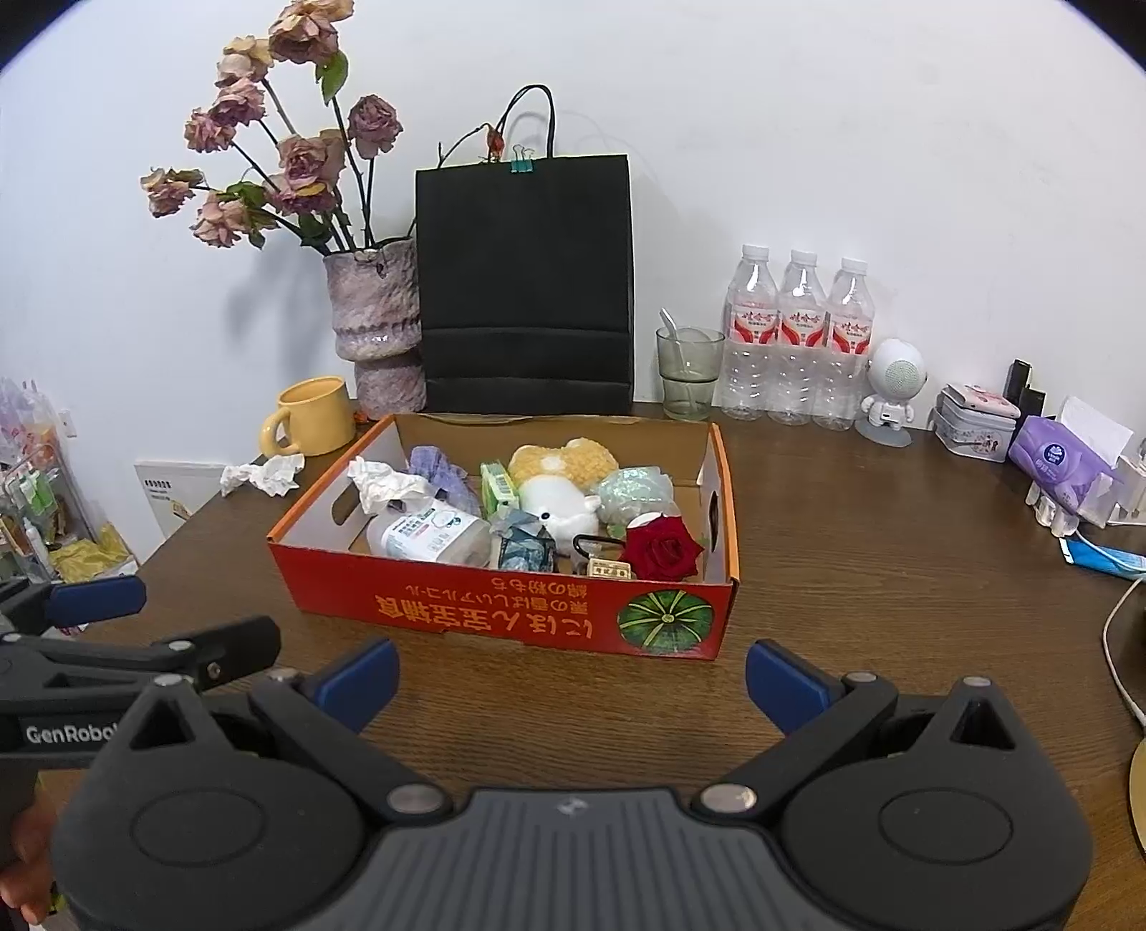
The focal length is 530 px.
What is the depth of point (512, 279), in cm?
56.4
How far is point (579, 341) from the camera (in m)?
0.589
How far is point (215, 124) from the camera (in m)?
0.360
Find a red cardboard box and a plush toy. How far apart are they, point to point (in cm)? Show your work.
Red cardboard box: pixel (328, 567), depth: about 34.8 cm
Plush toy: pixel (582, 460), depth: about 47.3 cm
Gap in the image plane: about 20.0 cm
Depth gap = 47.3 - 34.8 = 12.5 cm
Distance = sqrt(gap in the image plane^2 + depth gap^2) = sqrt(20.0^2 + 12.5^2) = 23.6 cm
